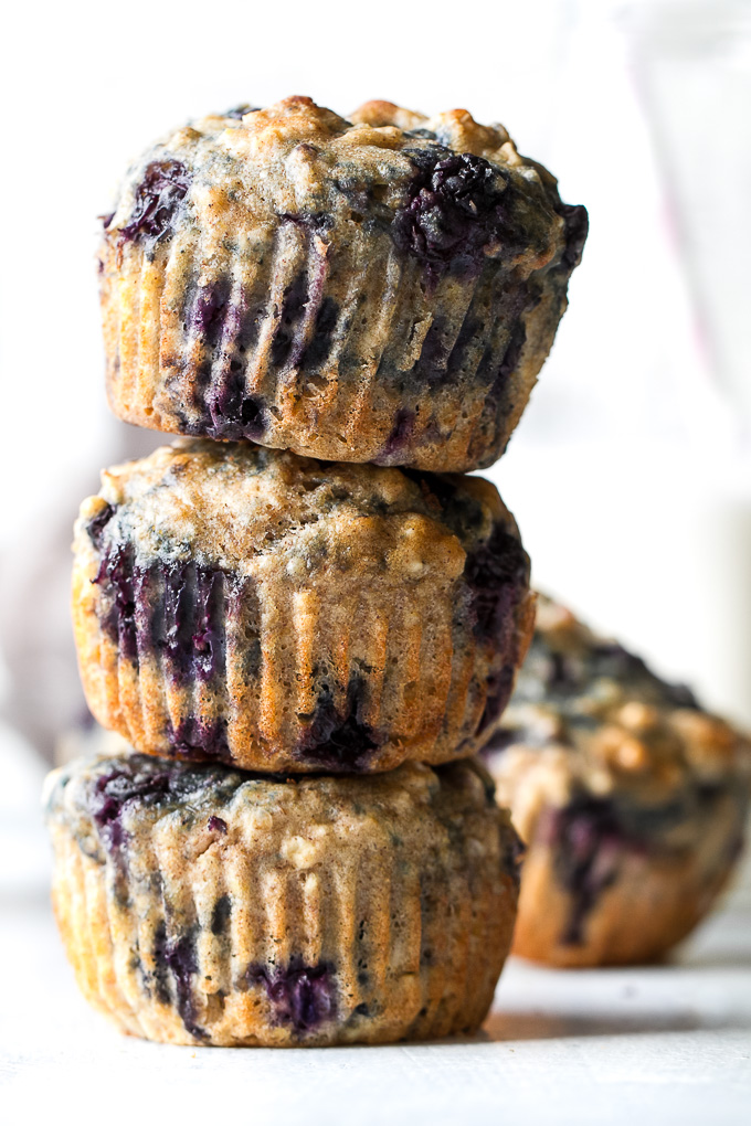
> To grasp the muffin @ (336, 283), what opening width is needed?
Close to 2.6 in.
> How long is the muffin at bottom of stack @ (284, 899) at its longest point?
Maybe 2.7 in.
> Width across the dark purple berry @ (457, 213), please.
I'd estimate 0.7 in.
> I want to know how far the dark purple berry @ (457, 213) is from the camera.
12.4 in, roughly.
